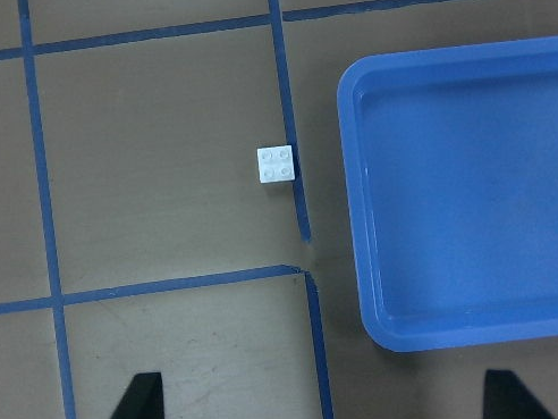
Find the gripper displacement, left-right and up-down in the camera view, that aligns it with the tray @ x=495, y=157.
(a) right 19 centimetres / up 5 centimetres
(b) left 19 centimetres / down 5 centimetres
(c) right 19 centimetres / down 5 centimetres
(d) left 19 centimetres / up 5 centimetres
a

The tray @ x=495, y=157 is how far from the camera?
(a) 50 centimetres
(b) 14 centimetres
(c) 26 centimetres
a

